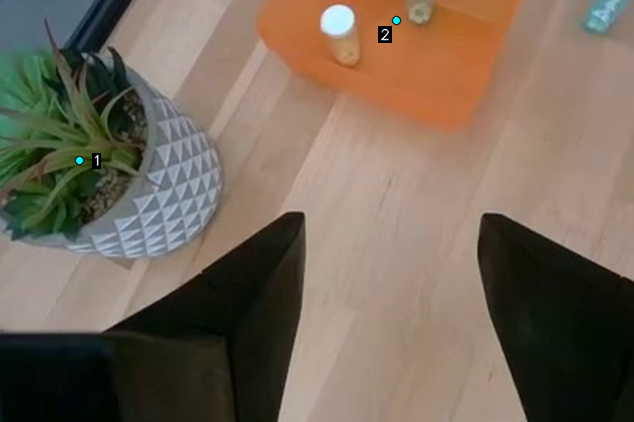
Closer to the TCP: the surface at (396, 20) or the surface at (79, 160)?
surface at (79, 160)
